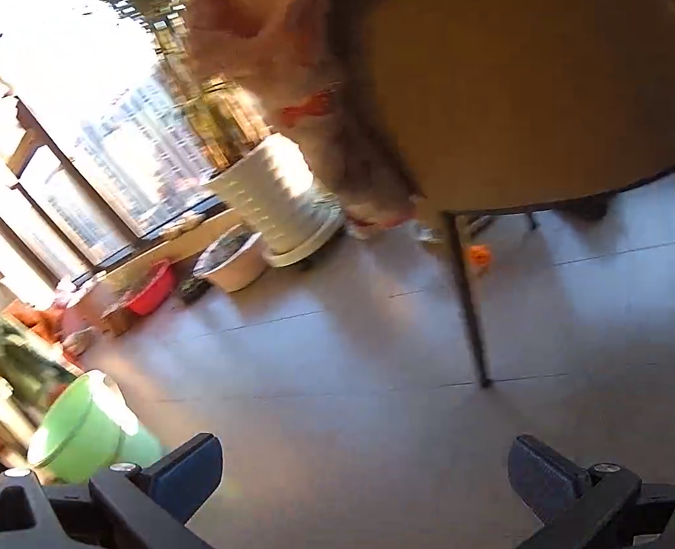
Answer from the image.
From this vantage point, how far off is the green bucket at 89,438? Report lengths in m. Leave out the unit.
1.10

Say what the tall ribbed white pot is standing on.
The tall ribbed white pot is standing on a round white saucer.

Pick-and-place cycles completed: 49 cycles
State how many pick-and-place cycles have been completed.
49 cycles

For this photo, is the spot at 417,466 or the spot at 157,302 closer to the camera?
spot at 417,466

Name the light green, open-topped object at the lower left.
A bucket

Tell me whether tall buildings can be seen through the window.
Yes, tall buildings can be seen through the window.

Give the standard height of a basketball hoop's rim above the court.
10 feet (about 3.05 m)

